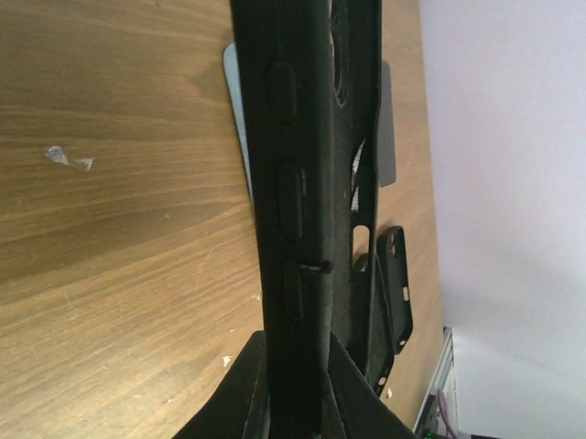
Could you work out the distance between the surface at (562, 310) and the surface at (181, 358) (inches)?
29.5 in
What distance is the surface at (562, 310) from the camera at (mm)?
666 mm
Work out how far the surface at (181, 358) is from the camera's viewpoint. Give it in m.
0.181 m
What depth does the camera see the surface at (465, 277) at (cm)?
74.2 cm
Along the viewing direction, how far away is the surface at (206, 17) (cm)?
19.9 cm
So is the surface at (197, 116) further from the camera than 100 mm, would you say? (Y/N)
Y
